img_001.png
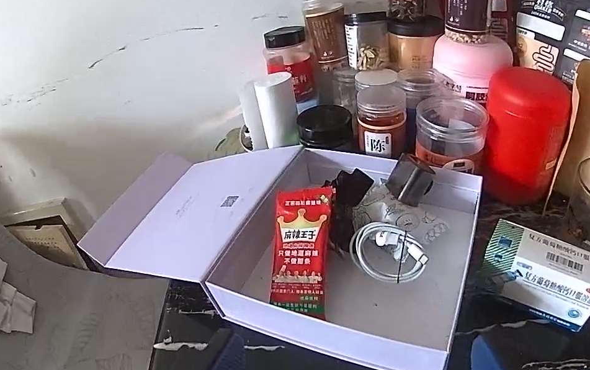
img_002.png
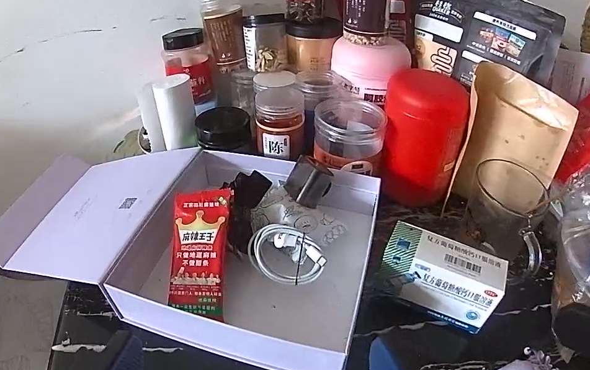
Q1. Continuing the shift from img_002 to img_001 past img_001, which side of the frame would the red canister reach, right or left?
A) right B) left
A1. A

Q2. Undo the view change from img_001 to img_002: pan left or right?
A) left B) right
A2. A

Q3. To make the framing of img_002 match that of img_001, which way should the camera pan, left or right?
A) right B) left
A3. B

